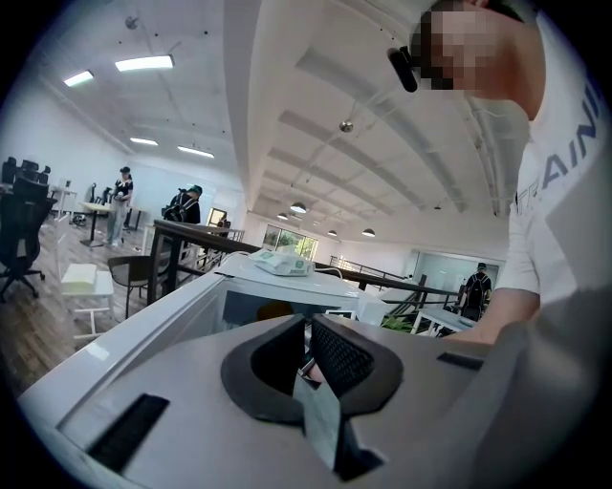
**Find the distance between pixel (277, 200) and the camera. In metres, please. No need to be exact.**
6.93 metres

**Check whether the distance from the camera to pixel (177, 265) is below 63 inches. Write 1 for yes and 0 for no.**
1

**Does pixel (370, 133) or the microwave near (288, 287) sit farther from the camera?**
pixel (370, 133)

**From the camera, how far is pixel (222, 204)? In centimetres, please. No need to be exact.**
506 centimetres

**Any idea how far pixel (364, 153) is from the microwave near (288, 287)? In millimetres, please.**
4152 millimetres

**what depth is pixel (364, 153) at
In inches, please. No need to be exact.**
128 inches

